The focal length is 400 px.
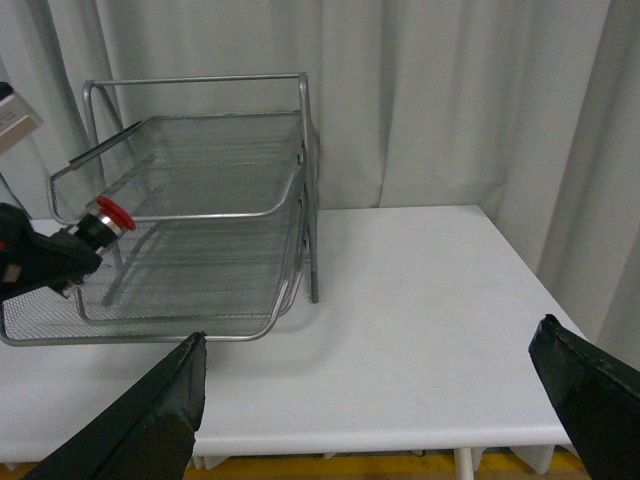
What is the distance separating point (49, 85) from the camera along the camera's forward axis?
604 millimetres

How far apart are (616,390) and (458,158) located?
2.278 feet

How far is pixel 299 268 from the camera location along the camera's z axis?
0.481 m

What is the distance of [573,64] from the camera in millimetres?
565

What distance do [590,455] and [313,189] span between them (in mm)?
468

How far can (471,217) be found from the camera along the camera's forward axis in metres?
0.736

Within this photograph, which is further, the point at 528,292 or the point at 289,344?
the point at 528,292

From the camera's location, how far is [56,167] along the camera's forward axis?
681 millimetres

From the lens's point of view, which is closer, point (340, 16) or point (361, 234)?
point (340, 16)

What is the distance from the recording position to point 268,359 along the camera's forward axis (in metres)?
0.449

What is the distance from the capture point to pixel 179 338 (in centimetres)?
33.4

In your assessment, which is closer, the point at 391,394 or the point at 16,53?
the point at 391,394

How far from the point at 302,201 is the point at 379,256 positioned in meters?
0.195

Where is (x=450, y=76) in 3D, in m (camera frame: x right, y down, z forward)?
(0.207, -0.268, 0.629)

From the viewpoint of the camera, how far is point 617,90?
61.8 cm

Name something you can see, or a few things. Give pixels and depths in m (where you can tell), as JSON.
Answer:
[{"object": "button", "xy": [115, 214], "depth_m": 0.306}, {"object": "rack", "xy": [211, 200]}]

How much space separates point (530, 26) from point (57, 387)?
785 mm

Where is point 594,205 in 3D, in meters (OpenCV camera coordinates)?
(0.492, -0.071, 0.709)
